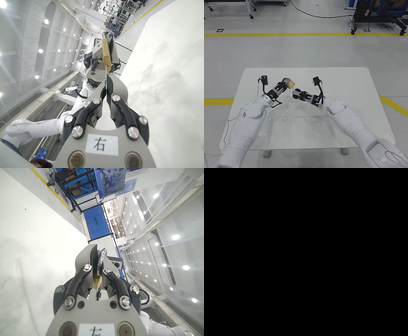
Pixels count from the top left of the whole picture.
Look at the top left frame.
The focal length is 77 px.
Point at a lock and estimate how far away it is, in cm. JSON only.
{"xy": [106, 52], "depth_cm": 11.1}
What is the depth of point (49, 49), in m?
4.034
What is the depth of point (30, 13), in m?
2.594
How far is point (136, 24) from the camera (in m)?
3.075
